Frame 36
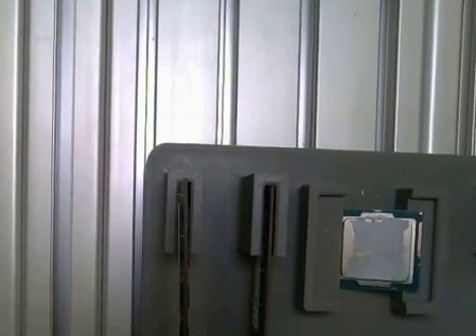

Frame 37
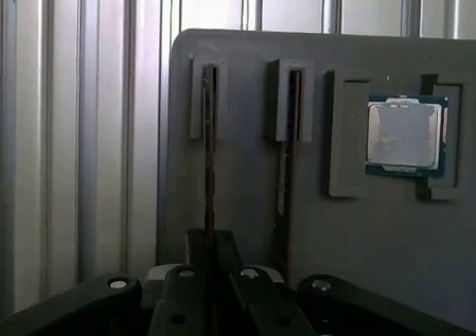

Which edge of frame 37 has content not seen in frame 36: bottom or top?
bottom

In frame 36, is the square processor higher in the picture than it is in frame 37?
no

